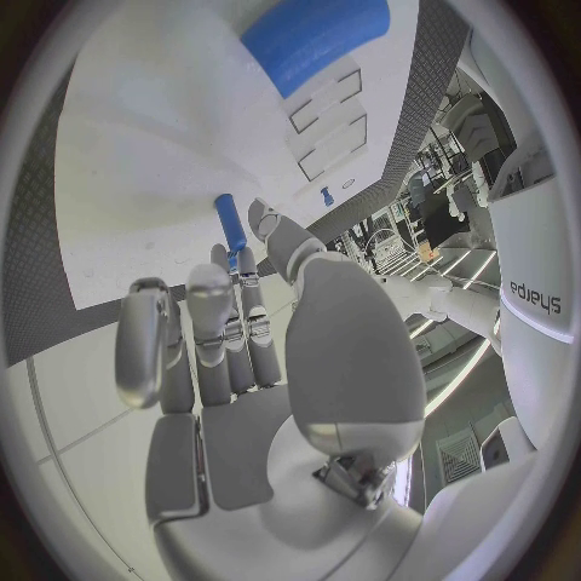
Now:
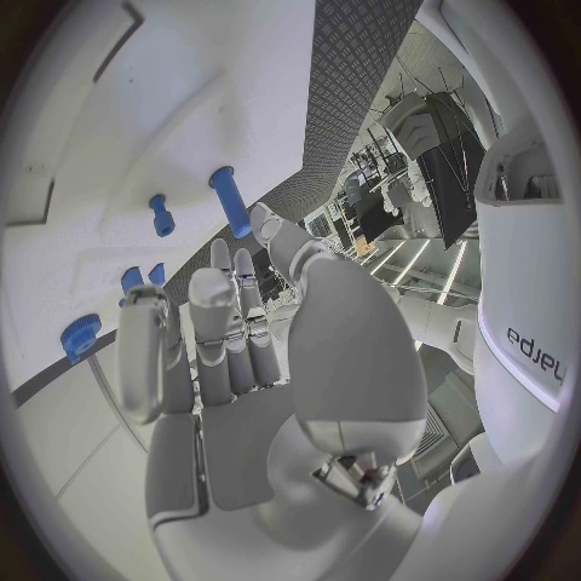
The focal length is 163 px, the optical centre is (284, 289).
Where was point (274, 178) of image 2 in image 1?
[365, 183]
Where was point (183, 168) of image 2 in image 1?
[337, 175]
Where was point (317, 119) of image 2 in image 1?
[393, 151]
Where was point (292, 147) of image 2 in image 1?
[379, 167]
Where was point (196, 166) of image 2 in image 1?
[342, 175]
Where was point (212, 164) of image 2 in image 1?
[347, 175]
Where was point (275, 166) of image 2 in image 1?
[368, 177]
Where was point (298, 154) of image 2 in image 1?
[380, 170]
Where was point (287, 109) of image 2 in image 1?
[380, 151]
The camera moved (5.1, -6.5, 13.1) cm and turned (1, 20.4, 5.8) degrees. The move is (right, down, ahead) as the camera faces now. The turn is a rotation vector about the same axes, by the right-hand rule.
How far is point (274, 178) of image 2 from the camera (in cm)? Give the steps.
Same point in image 1: (365, 183)
Lens distortion: too large to triangulate
Estimated depth ≈ 18.4 cm
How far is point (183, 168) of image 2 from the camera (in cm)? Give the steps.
Same point in image 1: (337, 175)
Lens distortion: too large to triangulate
Estimated depth ≈ 8.1 cm
